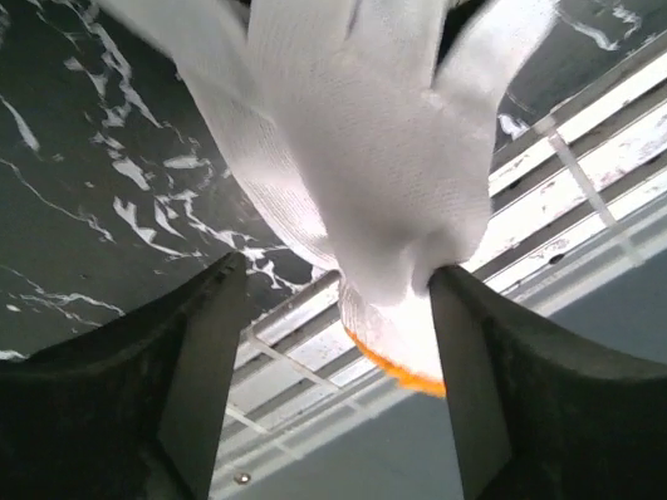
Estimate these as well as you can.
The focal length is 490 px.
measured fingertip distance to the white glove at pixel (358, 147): 3.6 centimeters.
